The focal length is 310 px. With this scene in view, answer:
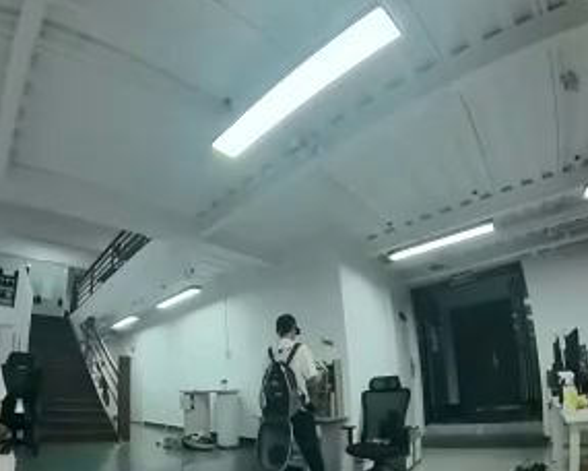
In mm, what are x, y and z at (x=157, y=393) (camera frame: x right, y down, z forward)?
(-2320, 2738, 4598)

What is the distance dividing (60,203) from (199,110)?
139.1 centimetres

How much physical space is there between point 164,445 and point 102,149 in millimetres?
3387

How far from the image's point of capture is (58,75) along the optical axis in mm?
1541

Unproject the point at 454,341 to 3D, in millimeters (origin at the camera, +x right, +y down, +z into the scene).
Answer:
(2603, 1510, 4741)

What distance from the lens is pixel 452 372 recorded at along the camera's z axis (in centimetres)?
459.7

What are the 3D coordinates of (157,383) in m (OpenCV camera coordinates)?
(-2.337, 2.563, 4.673)

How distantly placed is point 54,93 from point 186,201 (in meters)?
1.55

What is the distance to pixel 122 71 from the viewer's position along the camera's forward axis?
1.68 m

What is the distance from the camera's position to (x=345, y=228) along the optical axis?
3.79m

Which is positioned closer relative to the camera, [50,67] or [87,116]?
[50,67]

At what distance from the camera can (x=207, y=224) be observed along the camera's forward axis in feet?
10.24

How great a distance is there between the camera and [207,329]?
4.37 m

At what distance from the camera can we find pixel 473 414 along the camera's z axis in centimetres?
424.3

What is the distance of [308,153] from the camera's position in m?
2.46

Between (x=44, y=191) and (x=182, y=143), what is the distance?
4.044 feet

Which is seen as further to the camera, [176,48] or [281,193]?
[281,193]

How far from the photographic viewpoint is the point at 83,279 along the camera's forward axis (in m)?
4.85

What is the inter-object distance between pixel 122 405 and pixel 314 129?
3900 mm

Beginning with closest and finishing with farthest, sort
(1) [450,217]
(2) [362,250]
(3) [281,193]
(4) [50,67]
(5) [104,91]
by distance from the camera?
(4) [50,67] → (5) [104,91] → (3) [281,193] → (1) [450,217] → (2) [362,250]

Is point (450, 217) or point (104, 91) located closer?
point (104, 91)

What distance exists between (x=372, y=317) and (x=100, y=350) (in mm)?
4213

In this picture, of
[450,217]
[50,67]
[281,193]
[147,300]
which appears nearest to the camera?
[50,67]
